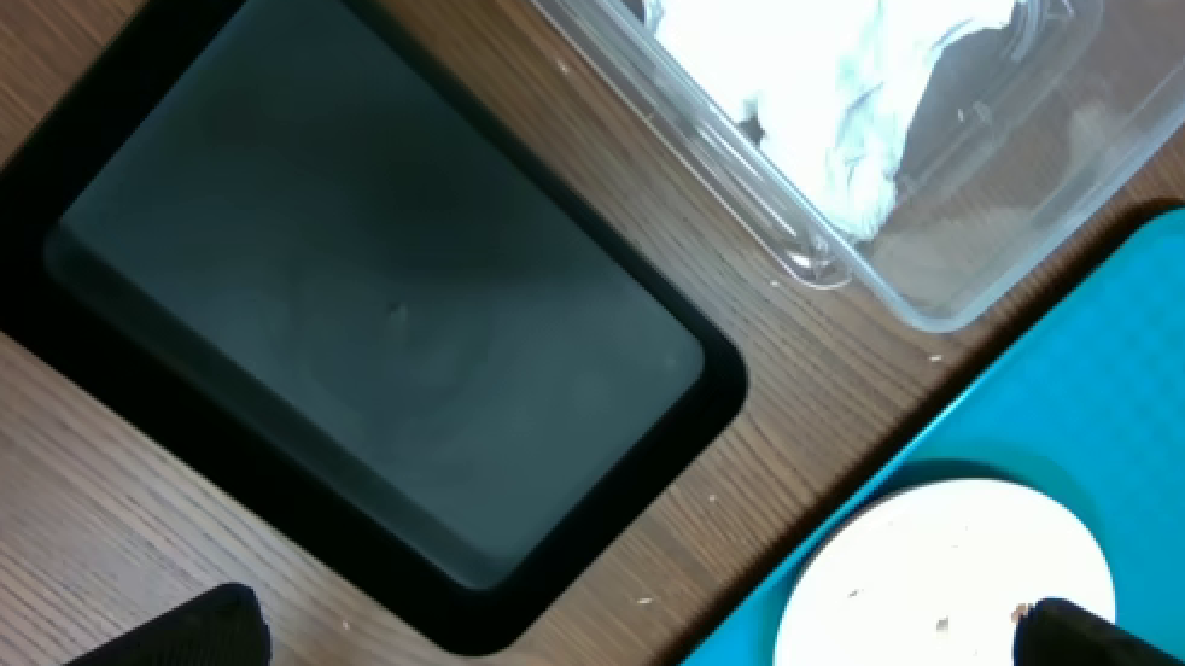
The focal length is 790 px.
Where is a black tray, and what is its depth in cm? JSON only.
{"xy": [269, 240], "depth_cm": 33.0}
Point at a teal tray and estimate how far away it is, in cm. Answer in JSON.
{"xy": [1176, 409], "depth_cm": 41.6}
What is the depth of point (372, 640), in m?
0.378
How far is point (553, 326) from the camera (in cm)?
35.7
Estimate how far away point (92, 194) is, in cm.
31.6
